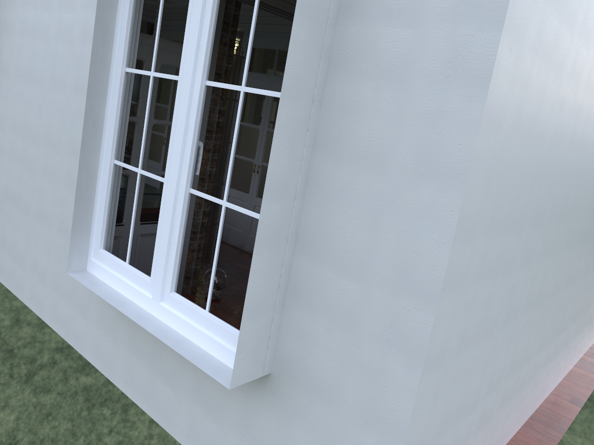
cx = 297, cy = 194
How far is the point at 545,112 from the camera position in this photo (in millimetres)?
2283

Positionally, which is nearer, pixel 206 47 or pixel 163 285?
pixel 206 47

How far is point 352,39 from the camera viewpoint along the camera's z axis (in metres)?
2.09

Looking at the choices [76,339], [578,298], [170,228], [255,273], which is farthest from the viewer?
[578,298]

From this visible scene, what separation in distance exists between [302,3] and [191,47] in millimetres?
796

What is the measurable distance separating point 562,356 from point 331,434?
2941 millimetres

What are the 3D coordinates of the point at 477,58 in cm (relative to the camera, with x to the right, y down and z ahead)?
(62, -47, 177)

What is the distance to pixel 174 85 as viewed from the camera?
429 centimetres

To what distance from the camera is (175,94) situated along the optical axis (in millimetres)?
4314

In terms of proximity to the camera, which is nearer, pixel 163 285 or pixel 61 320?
pixel 163 285

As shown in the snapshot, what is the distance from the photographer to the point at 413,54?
1.92 m

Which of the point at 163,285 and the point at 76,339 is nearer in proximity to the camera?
the point at 163,285

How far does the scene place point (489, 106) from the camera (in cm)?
179

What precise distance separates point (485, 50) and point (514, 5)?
0.58ft

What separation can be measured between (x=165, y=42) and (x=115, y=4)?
45.5 inches

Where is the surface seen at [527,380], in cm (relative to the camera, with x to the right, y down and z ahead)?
(152, 124, 340)

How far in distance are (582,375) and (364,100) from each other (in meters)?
4.09

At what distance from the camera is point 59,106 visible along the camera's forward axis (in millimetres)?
3735

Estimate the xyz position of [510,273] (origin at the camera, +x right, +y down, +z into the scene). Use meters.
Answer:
(1.03, 0.38, 2.48)

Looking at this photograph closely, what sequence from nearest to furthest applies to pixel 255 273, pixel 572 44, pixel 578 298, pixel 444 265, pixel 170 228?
pixel 444 265, pixel 255 273, pixel 572 44, pixel 170 228, pixel 578 298

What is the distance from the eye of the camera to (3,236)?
4.42 metres

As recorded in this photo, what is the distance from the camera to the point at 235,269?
5.86 m

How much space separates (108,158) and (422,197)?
1994mm
